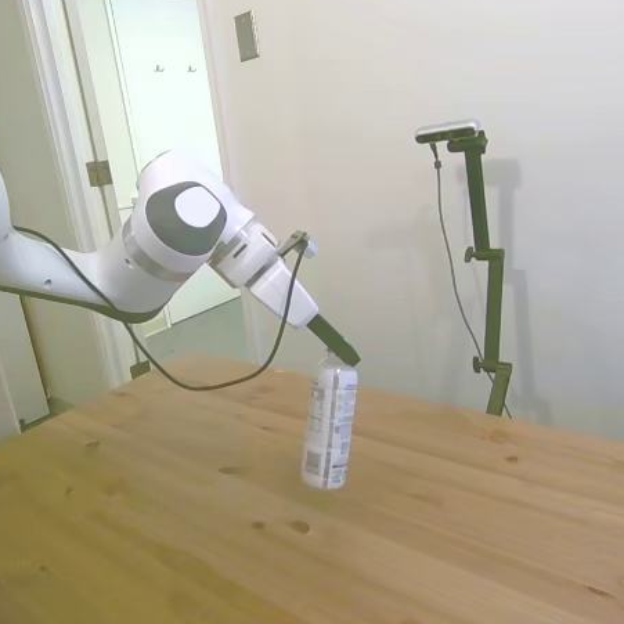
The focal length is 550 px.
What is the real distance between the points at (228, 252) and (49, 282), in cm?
20.4
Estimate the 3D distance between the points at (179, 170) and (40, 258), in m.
0.185
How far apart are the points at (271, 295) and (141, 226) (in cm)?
15.9
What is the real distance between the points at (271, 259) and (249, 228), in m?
0.062
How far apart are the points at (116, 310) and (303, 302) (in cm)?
21.7
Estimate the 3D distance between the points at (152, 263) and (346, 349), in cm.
27.3
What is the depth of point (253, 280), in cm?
62.1
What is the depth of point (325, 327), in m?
0.689
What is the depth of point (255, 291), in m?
0.614
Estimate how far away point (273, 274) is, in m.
0.612
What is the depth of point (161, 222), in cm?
56.4
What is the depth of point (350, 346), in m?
0.702
